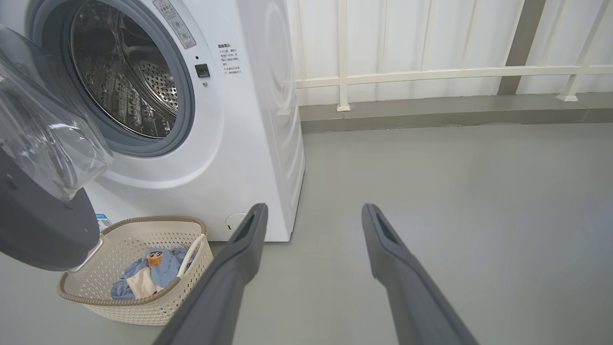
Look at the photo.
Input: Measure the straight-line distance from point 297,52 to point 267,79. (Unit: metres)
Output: ~0.772m
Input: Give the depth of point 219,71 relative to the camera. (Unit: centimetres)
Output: ~39.3cm
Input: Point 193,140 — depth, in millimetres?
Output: ~495mm
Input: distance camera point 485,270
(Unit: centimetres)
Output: ~52.5cm
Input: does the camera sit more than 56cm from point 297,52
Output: yes
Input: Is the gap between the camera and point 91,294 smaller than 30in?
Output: yes
